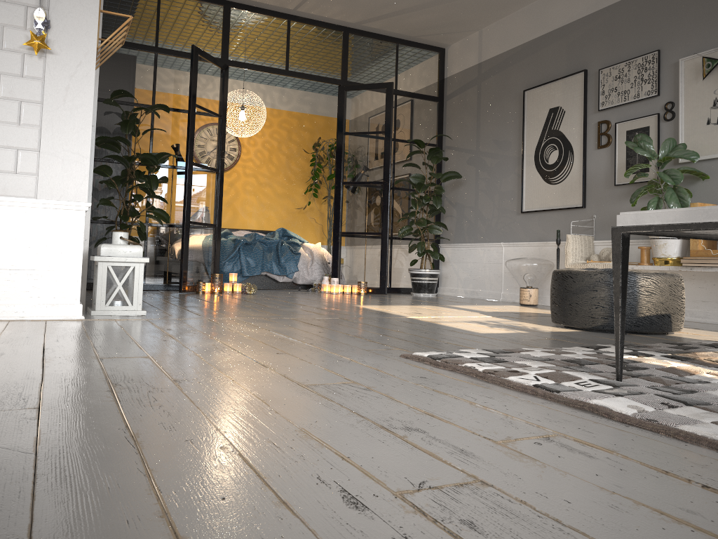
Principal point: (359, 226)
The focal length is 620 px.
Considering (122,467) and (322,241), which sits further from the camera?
(322,241)

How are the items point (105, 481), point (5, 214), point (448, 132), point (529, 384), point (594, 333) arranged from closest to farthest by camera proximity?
point (105, 481)
point (529, 384)
point (5, 214)
point (594, 333)
point (448, 132)

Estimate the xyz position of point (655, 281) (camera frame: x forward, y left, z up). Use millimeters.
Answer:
(3328, -1589, -289)

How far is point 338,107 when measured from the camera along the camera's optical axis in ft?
22.8

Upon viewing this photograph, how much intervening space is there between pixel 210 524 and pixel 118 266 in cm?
293

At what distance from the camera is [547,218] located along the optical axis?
5872 mm

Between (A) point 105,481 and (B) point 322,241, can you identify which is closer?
(A) point 105,481

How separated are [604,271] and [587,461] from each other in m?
2.49

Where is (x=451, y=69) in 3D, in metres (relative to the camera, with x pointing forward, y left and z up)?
(7.47, -1.11, 1.90)

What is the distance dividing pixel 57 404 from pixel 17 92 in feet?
7.33

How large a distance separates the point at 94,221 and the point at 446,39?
14.4ft

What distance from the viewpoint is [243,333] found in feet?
9.21

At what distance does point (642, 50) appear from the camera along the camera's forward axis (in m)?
5.01

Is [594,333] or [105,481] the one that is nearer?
[105,481]

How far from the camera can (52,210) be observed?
3.13m

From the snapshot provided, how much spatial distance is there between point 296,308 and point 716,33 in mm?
3588

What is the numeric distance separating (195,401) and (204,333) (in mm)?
1374

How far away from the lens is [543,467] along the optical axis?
105cm

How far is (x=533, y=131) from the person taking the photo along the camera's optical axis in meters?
6.07

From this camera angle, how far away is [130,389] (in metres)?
1.54

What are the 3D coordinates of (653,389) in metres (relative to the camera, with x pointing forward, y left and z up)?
(1.69, -0.80, -0.44)

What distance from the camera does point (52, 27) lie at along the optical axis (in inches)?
124

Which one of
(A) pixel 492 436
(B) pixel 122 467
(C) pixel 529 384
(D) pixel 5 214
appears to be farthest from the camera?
(D) pixel 5 214
